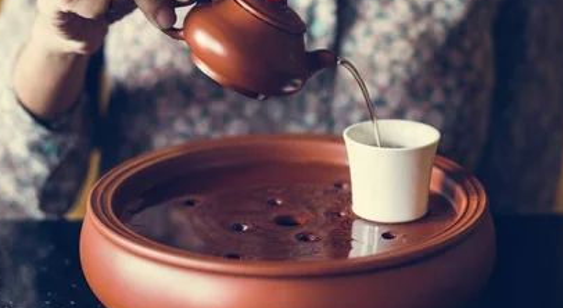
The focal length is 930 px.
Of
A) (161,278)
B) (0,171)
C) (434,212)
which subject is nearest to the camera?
(161,278)

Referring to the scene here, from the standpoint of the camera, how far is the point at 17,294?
0.65 meters

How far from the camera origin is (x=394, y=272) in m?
0.51

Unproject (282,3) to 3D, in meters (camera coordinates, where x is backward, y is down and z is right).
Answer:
(-0.58, -0.09, 0.00)

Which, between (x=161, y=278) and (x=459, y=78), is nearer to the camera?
(x=161, y=278)

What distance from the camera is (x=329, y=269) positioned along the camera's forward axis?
499 mm

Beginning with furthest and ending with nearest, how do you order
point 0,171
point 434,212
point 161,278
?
1. point 0,171
2. point 434,212
3. point 161,278

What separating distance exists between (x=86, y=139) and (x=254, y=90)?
385 millimetres

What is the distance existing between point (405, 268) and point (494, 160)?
586 mm

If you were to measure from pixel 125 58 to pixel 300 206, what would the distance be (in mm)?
339

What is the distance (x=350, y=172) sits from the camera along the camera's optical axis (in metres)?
0.67

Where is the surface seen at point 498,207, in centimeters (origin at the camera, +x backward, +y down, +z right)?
(-108, 6, 25)

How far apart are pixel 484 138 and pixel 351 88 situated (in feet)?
0.59

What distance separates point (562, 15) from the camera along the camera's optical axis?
3.50 ft

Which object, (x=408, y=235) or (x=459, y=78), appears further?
(x=459, y=78)

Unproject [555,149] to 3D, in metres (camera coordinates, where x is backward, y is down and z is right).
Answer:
(-1.10, -0.01, 0.32)

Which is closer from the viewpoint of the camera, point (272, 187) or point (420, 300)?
point (420, 300)

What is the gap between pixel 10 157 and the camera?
900 millimetres

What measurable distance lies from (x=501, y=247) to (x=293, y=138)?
188 millimetres

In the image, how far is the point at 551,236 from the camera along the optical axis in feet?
2.49

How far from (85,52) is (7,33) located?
0.72 feet

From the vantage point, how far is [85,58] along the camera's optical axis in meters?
0.81

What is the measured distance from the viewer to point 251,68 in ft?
1.87
